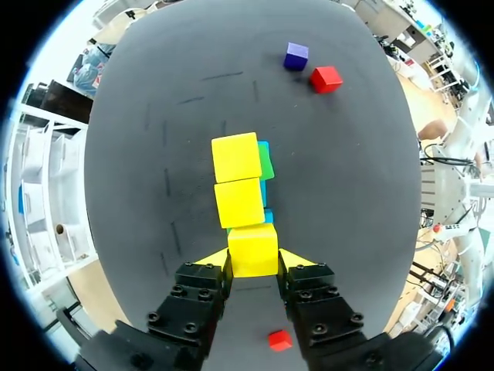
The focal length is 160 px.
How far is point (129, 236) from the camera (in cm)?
19.2
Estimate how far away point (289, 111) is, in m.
0.193
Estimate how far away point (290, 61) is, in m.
0.174
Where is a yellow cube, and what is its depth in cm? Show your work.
Pixel: (252, 249)
Edges: (229, 253), (278, 248)
Apparent size = √((278 − 229)² + (253 − 248)²) = 49 px
Real size ≈ 3.1 cm
Distance = focal length × real size / apparent size = 160 × 3.1 / 49 = 10.1 cm
